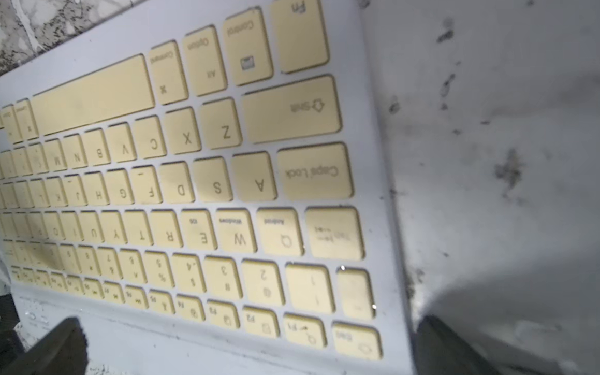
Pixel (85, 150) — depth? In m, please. 0.143 m
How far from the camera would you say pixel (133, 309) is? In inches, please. 6.4 in
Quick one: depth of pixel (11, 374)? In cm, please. 7.1 cm
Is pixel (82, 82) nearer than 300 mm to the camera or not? yes
